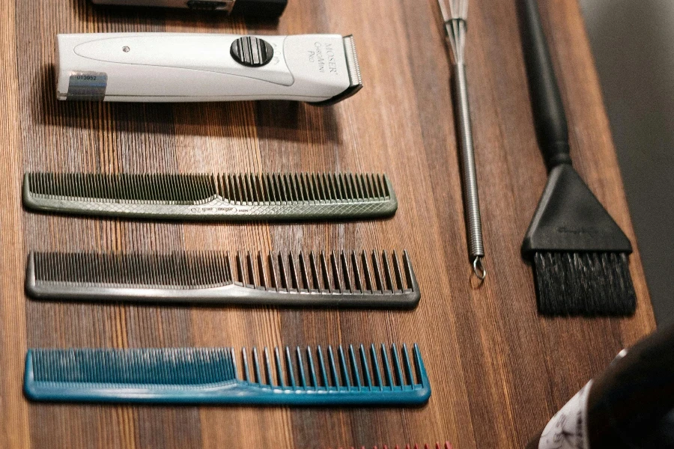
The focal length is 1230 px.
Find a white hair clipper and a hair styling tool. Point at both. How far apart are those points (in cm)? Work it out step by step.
White hair clipper: pixel (207, 66), depth ≈ 59.1 cm
Hair styling tool: pixel (231, 377), depth ≈ 55.1 cm
Offset across the image ≈ 14.6 cm
Depth offset = 59.1 - 55.1 = 4.0 cm
Straight-line distance = √(offset across the image² + depth offset²) = √(14.6² + 4.0²) = 15.1 cm
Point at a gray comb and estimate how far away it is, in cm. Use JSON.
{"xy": [226, 278], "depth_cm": 57.2}
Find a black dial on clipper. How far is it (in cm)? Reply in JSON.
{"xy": [252, 52], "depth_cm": 60.2}
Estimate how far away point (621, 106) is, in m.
0.710
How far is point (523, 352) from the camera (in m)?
0.609
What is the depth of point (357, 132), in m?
0.635
